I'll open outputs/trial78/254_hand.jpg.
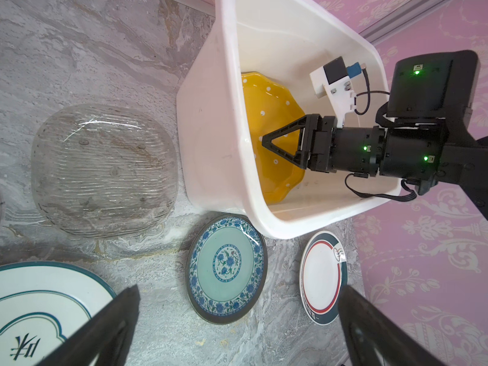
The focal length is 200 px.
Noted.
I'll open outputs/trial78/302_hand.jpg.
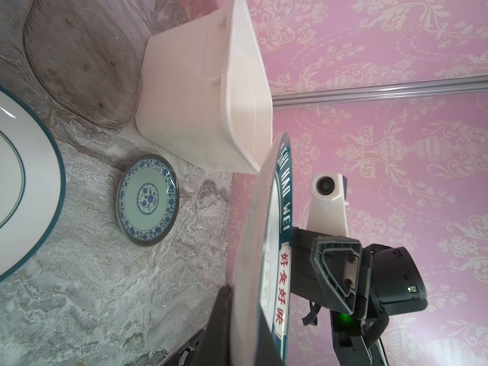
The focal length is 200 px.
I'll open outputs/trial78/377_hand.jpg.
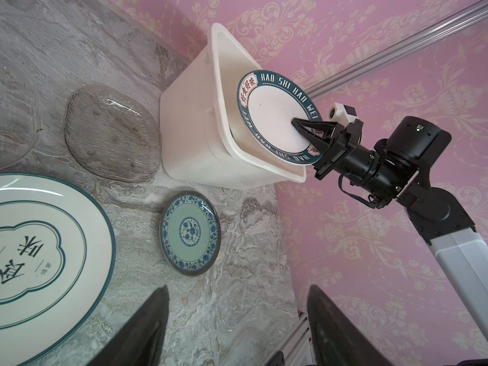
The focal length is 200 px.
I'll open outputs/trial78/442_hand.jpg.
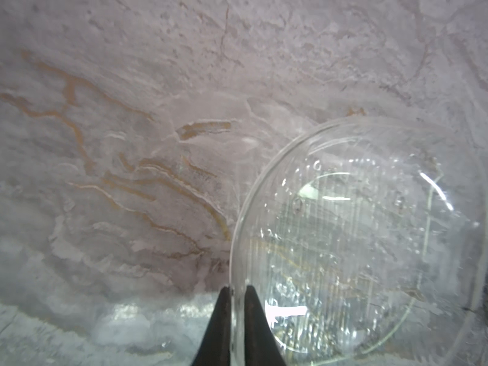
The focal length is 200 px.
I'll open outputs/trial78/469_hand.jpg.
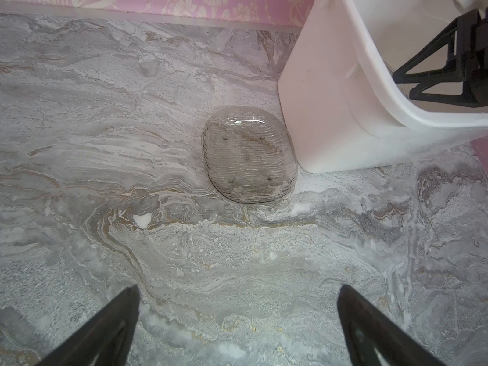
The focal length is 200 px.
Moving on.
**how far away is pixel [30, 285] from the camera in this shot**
8.1 inches

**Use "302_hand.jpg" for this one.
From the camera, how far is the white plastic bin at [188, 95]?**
11.8 inches

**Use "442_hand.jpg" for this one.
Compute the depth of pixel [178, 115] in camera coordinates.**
3.4 inches

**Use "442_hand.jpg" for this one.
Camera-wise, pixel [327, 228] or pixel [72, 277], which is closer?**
pixel [72, 277]

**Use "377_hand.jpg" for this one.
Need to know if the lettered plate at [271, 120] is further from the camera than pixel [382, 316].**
no

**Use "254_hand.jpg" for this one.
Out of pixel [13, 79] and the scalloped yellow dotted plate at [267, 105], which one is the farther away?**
the scalloped yellow dotted plate at [267, 105]

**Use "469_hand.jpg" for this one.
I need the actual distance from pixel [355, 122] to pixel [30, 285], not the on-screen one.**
14.7 inches

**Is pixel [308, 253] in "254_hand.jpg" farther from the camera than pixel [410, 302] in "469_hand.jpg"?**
yes

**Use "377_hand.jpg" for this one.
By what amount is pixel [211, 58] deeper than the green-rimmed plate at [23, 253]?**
3.3 inches

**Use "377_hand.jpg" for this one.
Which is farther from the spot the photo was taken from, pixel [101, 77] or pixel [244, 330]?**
pixel [244, 330]

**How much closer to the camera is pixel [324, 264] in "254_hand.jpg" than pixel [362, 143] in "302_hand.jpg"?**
9.9 inches

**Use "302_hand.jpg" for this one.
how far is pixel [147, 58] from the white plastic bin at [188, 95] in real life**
5.1 inches

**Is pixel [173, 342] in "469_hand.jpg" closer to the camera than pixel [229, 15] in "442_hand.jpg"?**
no

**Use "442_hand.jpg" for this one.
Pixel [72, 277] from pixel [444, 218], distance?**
8.2 inches

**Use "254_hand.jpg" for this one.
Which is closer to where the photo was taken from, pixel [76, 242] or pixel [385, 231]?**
pixel [76, 242]

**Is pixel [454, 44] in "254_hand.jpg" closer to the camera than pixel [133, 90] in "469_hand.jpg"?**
no

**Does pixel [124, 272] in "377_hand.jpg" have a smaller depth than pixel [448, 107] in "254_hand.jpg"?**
no

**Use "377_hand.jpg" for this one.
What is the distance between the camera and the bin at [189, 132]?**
13.5 inches

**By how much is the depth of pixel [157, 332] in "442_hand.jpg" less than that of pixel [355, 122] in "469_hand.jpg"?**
4.8 inches

